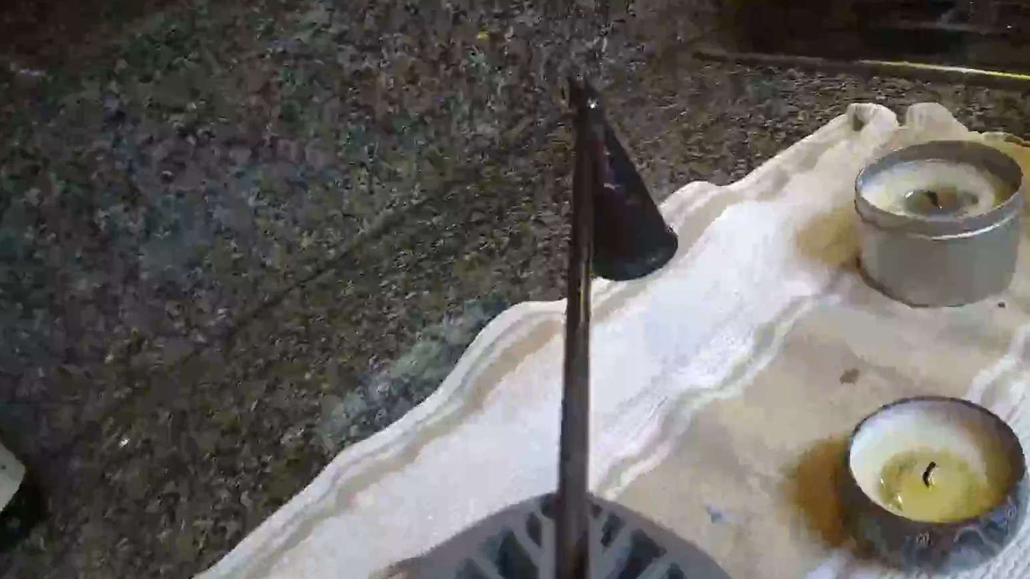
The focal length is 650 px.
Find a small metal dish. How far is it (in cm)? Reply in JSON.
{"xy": [913, 545], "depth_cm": 19.7}
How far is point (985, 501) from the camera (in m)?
0.199
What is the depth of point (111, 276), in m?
0.460
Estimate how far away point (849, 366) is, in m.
0.294
